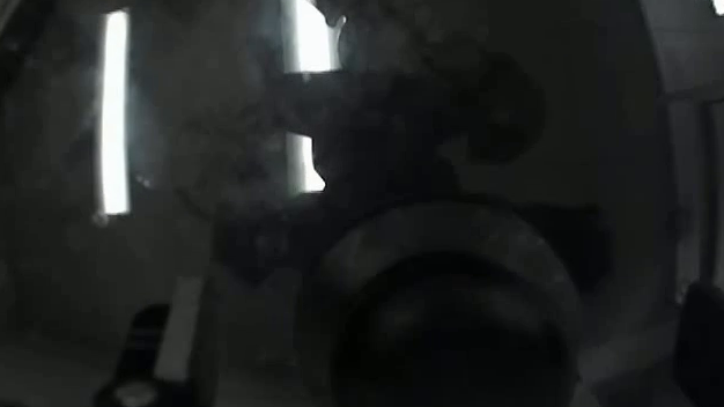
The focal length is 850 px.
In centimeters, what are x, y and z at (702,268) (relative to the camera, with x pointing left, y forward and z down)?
(-8.6, 22.5, 1.7)

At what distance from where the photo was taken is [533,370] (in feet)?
0.51

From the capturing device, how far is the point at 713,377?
155mm

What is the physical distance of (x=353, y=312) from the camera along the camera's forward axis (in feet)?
0.52

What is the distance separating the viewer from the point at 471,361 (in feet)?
0.51

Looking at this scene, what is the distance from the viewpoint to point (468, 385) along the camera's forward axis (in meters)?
0.16

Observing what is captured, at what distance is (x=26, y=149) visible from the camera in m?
0.20

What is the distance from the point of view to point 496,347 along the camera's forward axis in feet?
0.51

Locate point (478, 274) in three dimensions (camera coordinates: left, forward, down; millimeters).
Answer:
(-21, 159, 13)

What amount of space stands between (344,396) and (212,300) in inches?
1.30

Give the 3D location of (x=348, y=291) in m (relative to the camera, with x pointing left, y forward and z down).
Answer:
(0.003, 0.163, 0.017)

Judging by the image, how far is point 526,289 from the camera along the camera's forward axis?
15.9cm

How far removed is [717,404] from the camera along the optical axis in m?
0.15
